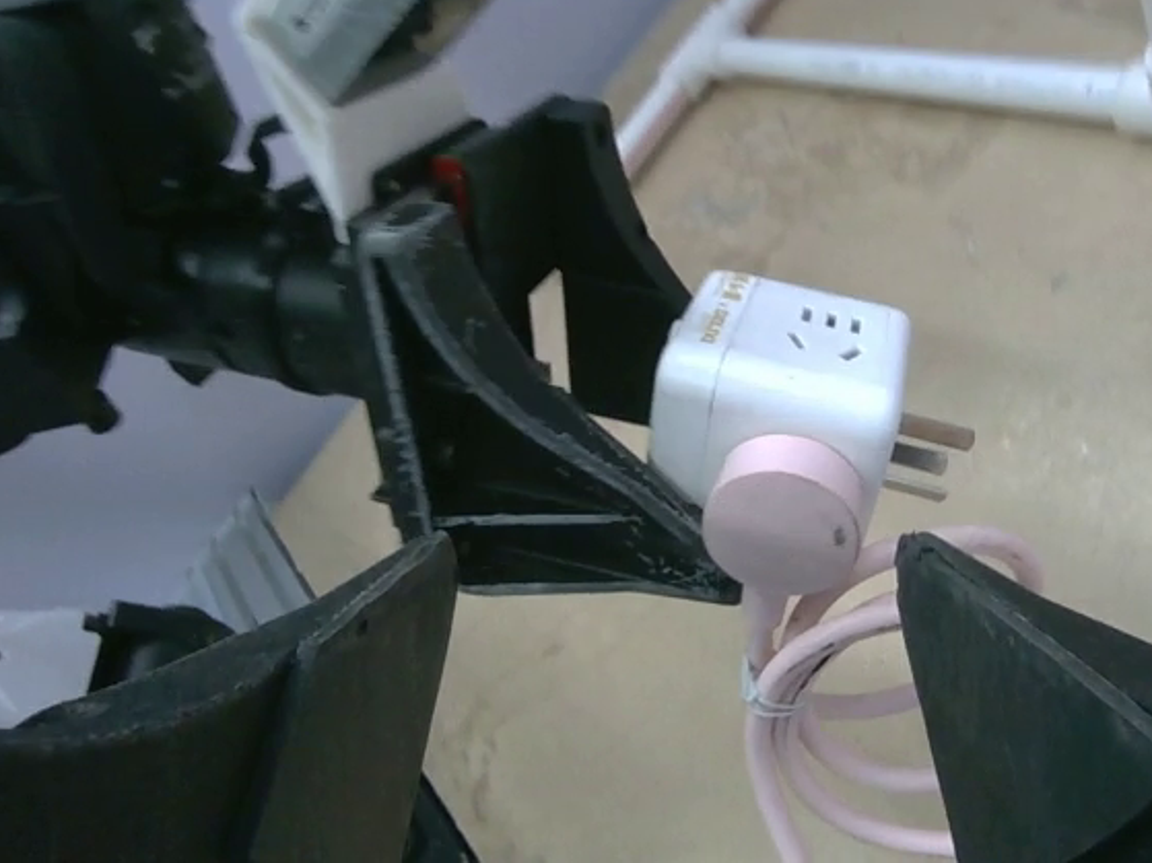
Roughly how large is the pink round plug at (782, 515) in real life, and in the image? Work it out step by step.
Physical size ≈ 3.7 cm
Opposite edges: (779, 594), (786, 435)
Size in pixels = √((786 − 779)² + (594 − 435)²) = 159 px
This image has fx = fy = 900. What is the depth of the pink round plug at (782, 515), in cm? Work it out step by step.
Depth = focal length × physical size / size in pixels = 900 × 3.7 / 159 = 20.9 cm
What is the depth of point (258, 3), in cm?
18.1
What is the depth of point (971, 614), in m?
0.11
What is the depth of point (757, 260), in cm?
52.7
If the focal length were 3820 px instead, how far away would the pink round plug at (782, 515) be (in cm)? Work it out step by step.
Depth = focal length × physical size / size in pixels = 3820 × 3.7 / 159 = 88.9 cm
